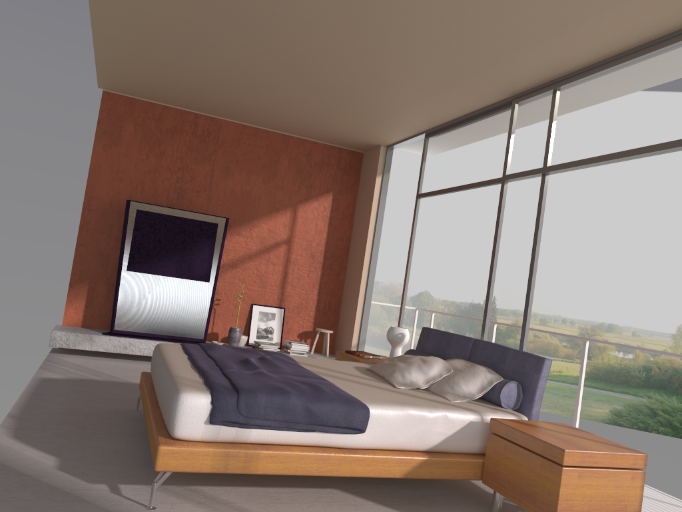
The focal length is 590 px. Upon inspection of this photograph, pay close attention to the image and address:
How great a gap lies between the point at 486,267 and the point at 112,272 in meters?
18.7

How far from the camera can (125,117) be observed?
7269mm

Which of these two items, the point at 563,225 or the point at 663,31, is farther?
the point at 563,225

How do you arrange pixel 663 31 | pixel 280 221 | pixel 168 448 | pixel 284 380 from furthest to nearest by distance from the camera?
pixel 280 221 → pixel 663 31 → pixel 284 380 → pixel 168 448

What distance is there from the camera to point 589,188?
22.9 metres

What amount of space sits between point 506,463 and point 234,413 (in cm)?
155

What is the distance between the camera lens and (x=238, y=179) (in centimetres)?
776

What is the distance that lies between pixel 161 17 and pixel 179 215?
2.76m

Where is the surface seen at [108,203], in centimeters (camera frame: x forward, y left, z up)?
(720, 284, 64)

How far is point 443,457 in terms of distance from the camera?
346cm

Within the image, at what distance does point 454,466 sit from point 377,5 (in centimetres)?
305

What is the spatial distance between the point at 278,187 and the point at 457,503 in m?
5.21

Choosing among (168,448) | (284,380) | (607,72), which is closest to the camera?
(168,448)

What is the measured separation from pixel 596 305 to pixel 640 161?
5.71 meters

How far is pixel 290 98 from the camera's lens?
6.44m

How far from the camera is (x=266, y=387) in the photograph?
323cm

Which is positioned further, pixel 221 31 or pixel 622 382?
pixel 622 382

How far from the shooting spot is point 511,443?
10.9ft

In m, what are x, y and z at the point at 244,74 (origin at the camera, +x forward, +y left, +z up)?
(5.88, 0.96, 1.81)

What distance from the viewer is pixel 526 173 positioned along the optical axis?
5.05 meters

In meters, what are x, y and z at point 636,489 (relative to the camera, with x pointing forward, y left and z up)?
(3.11, -1.56, -1.23)

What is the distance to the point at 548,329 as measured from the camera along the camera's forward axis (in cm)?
2286

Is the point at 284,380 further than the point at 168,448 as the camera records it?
Yes
